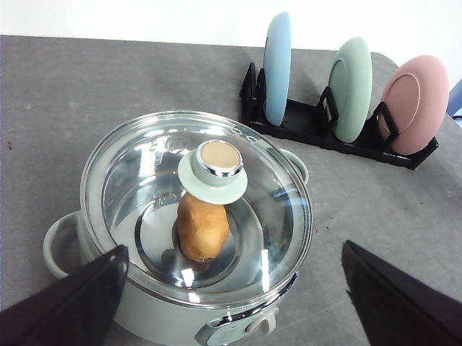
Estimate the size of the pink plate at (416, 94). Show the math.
Physical span ≈ 17.0 cm
Opposite edges: (409, 60), (426, 145)
Span in the image = √((426 − 409)² + (145 − 60)²) = 87 px
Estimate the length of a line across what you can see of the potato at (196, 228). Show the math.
Physical span ≈ 6.1 cm
Opposite edges: (177, 222), (225, 239)
Span in the image = √((225 − 177)² + (239 − 222)²) = 51 px
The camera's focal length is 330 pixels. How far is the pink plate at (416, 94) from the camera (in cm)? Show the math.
Distance from the camera = focal length × physical span ÷ span in the image = 330 × 17.0 ÷ 87 = 64.5 cm
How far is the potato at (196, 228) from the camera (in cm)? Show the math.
Distance from the camera = focal length × physical span ÷ span in the image = 330 × 6.1 ÷ 51 = 39.5 cm
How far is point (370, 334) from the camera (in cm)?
10.6
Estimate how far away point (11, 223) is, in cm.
40.9
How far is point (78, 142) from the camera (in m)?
0.52
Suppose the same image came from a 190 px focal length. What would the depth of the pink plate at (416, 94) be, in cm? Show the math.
Distance from the camera = focal length × physical span ÷ span in the image = 190 × 17.0 ÷ 87 = 37.1 cm
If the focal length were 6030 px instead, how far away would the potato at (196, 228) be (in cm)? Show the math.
Distance from the camera = focal length × physical span ÷ span in the image = 6030 × 6.1 ÷ 51 = 721.2 cm
